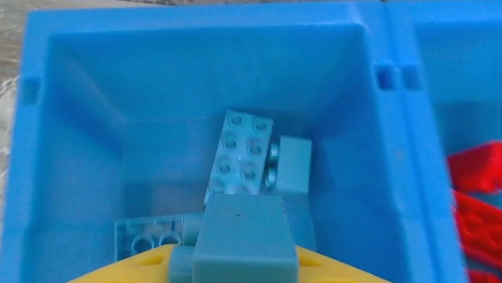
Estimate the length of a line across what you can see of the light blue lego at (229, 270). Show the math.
Actual size ≈ 1.8 cm
Opposite edges: (193, 270), (297, 270)
Apparent size = 297 - 193 = 104 px
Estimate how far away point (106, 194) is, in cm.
21.0
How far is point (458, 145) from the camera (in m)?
0.241
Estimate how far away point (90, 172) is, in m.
0.189
